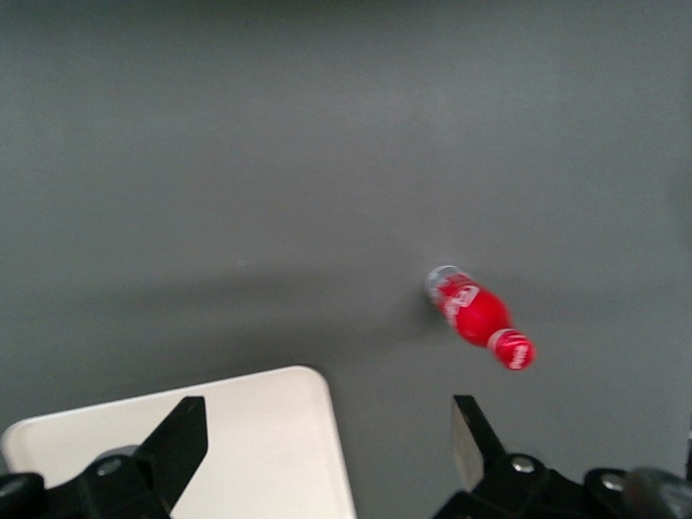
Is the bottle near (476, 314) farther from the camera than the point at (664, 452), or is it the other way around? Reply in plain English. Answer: As for the bottle near (476, 314) and the point at (664, 452), the farther away is the point at (664, 452).
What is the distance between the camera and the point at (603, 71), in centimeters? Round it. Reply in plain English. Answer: The distance from the camera to the point at (603, 71) is 46 cm.
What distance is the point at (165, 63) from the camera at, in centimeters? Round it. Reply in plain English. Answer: The point at (165, 63) lies at roughly 41 cm from the camera.
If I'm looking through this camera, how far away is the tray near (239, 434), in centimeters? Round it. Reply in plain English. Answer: In camera coordinates, the tray near (239, 434) has a depth of 51 cm.
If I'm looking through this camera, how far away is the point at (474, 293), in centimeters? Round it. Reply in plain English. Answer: The range from the camera to the point at (474, 293) is 39 cm.
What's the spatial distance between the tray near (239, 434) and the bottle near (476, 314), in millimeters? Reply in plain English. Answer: Between the tray near (239, 434) and the bottle near (476, 314), the distance is 332 mm.
